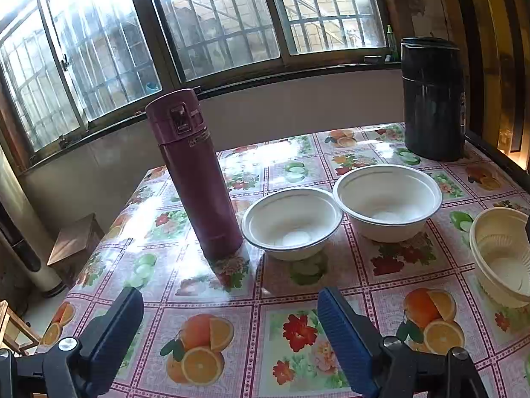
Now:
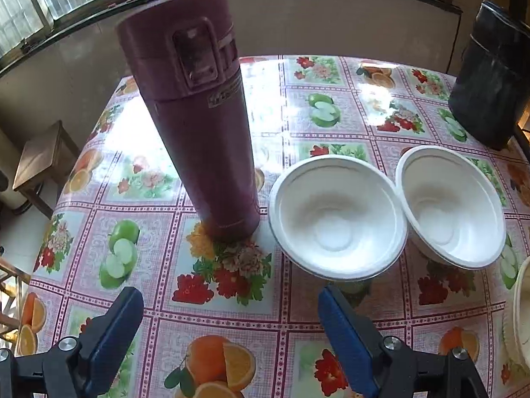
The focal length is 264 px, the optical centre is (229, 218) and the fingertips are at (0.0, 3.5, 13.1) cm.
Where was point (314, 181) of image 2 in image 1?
[278, 208]
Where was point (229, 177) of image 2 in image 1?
[211, 199]
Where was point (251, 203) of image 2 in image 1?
[231, 225]
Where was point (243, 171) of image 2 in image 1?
[221, 198]
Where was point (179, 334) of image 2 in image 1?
[177, 316]
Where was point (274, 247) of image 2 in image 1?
[251, 255]
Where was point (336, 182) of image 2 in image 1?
[295, 207]
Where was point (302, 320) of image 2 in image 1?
[271, 296]
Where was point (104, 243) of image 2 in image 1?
[130, 268]
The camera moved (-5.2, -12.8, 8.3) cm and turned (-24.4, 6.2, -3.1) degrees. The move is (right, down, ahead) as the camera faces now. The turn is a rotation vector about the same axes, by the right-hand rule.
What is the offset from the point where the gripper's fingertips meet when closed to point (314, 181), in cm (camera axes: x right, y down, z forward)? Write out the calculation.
Match in image 1: (278, 208)
Lens distortion: small
With the camera's turn undone = (278, 208) rotated by (24.4, -6.2, 3.1) degrees = (256, 89)
Shift in y = 89 - 181 = -92 px
Pixels from centre = 89 - 218 = -129 px
Depth = (focal length * move down - pixels from centre * move ahead) / shift = (264 * (-12.8) - (-129) * 8.3) / (-92) = (-3379.2 - (-1070.7)) / (-92) = -2308.5 / (-92) = 25.1 cm
Right of the camera ~ 8.5 cm
Down from the camera ~ -3.7 cm
Offset = (right, down, depth) - fingertips = (8.5, -3.7, 25.1) - (0.0, 3.5, 13.1) = (8.5, -7.2, 12.0) cm
Between the fingers? no
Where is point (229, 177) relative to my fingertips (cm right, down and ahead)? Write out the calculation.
Match in image 1: (211, 199)
Lens distortion: small
With the camera's turn undone = (211, 199) rotated by (24.4, -6.2, 3.1) degrees = (182, 71)
Shift in y = 71 - 177 = -106 px
Pixels from centre = 71 - 218 = -147 px
Depth = (focal length * move down - pixels from centre * move ahead) / shift = (264 * (-12.8) - (-147) * 8.3) / (-106) = (-3379.2 - (-1220.1)) / (-106) = -2159.1 / (-106) = 20.4 cm
Right of the camera = (x - centre x) * depth / focal length = (229 - 229) * 20.4 / 264 = 0.0 cm
Down from the camera = (y - centre y) * depth / focal length = (177 - 218) * 20.4 / 264 = -3.2 cm
Offset = (right, down, depth) - fingertips = (0.0, -3.2, 20.4) - (0.0, 3.5, 13.1) = (0.0, -6.7, 7.3) cm
Between the fingers? no
